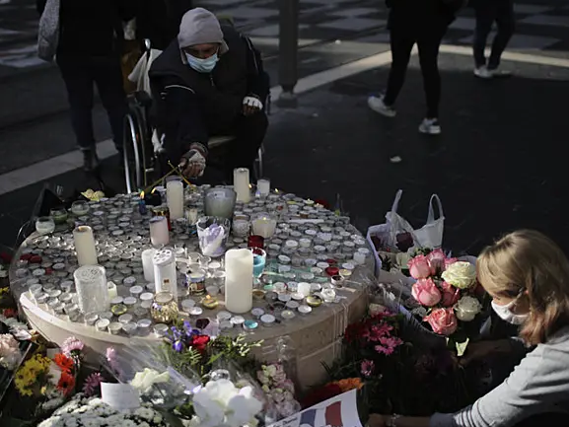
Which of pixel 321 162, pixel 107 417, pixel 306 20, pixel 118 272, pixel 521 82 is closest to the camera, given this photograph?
pixel 107 417

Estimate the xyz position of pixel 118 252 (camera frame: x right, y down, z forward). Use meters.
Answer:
(-0.68, 0.16, 2.56)

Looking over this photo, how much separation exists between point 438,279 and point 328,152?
334 cm

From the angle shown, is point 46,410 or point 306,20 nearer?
point 46,410

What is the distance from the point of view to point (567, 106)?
7.02m

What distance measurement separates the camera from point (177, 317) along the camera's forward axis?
2.13 metres

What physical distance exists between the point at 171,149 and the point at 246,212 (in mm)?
799

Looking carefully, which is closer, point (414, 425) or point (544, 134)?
point (414, 425)

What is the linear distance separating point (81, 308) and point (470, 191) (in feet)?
11.6

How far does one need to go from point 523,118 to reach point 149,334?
18.3 feet

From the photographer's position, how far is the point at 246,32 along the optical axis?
10.6 m

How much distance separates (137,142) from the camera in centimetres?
415

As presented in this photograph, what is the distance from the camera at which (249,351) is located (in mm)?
2041

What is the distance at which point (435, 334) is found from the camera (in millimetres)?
2366

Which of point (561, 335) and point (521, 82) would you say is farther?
point (521, 82)

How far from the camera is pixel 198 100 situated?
140 inches

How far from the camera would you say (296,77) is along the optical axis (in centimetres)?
702

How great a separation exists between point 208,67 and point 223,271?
4.87ft

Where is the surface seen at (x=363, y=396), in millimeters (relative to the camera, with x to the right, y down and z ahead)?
(245, 572, 1990)

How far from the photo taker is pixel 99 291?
2146 mm

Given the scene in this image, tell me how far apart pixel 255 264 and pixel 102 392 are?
744 mm

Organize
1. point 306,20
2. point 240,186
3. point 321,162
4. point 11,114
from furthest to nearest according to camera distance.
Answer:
point 306,20 > point 11,114 > point 321,162 > point 240,186

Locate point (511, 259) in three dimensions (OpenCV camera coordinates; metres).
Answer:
(0.67, 0.14, 1.92)
